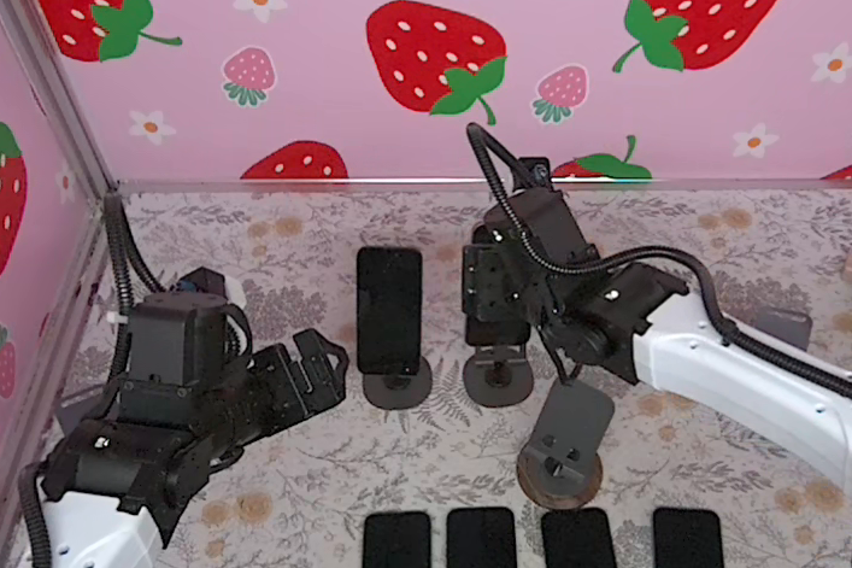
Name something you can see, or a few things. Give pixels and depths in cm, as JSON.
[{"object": "black phone", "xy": [391, 281], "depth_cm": 95.5}]
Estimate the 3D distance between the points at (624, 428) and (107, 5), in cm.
78.4
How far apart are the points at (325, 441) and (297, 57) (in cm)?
48.6
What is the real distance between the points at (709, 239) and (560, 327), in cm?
58.0
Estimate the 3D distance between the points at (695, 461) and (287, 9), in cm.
71.3
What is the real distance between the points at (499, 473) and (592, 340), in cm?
36.7
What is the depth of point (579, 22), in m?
1.081
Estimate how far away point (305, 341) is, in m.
0.714
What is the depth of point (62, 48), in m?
1.093
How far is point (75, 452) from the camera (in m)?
0.540
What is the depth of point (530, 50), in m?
1.111
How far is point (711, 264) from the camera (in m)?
1.152
